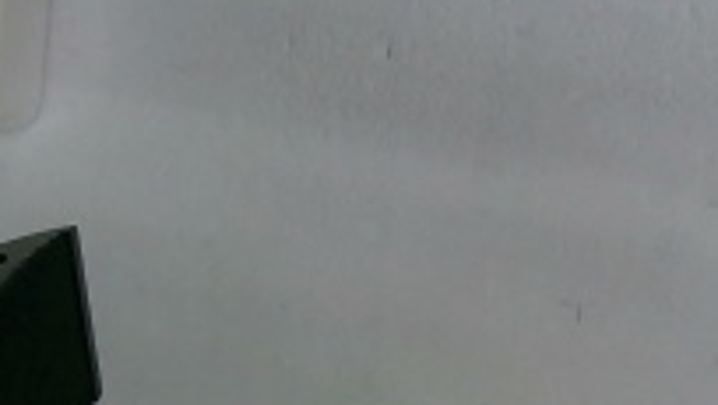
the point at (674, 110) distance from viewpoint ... 23.3 centimeters
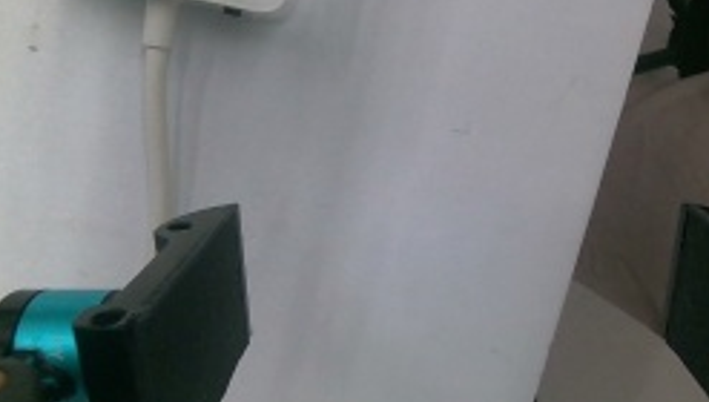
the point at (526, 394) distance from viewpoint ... 26.9 centimeters
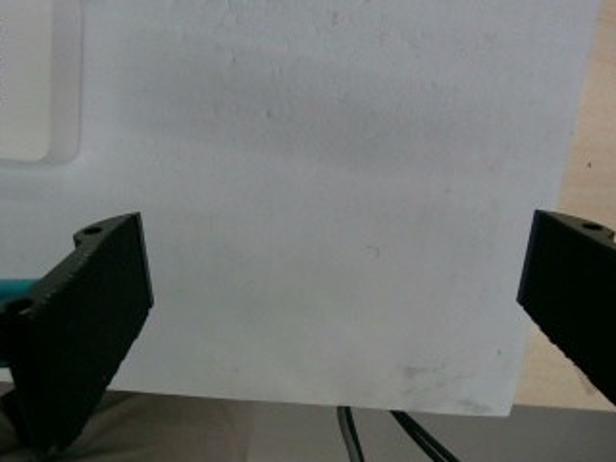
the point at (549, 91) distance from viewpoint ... 23.6 centimeters
